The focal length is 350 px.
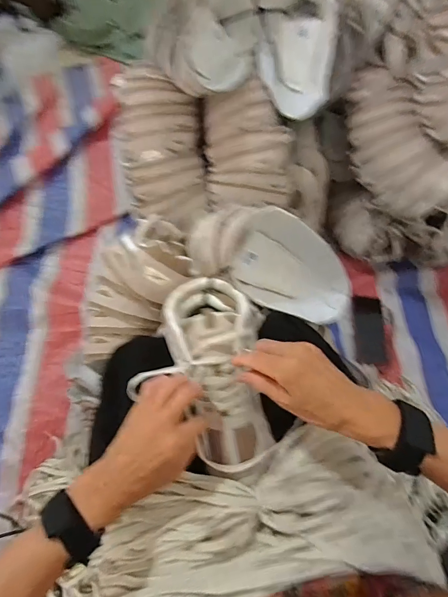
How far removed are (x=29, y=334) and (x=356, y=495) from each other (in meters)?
0.688

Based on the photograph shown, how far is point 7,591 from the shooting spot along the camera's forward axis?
25.1 cm

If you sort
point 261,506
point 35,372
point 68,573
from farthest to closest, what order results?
point 35,372
point 68,573
point 261,506

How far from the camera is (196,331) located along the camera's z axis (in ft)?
1.352

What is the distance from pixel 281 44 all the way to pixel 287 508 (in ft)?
2.609

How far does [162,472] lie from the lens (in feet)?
1.078

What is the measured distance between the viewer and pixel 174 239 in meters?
0.555

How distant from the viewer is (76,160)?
0.941m

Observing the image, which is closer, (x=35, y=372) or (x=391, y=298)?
(x=35, y=372)

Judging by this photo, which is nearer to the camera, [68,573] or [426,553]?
[426,553]

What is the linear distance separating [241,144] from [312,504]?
0.578 meters

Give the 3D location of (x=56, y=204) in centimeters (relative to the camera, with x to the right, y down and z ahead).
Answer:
(-44.4, -24.9, 89.6)

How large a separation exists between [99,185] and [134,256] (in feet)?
1.745

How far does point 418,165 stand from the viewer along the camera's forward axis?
62.1cm

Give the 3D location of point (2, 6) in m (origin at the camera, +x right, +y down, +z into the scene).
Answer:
(-0.769, -1.015, 1.139)

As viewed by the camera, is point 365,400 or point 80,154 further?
point 80,154

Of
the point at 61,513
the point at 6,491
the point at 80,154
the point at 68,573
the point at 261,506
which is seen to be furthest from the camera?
the point at 80,154

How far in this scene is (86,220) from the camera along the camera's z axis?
887 mm

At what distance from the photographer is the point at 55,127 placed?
0.968 meters

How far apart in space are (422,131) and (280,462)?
0.611 metres

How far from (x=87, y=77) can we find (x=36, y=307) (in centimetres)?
78.5

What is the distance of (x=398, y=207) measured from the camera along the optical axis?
2.201ft

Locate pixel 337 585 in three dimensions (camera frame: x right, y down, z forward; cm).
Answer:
(10.0, 25.2, 32.1)
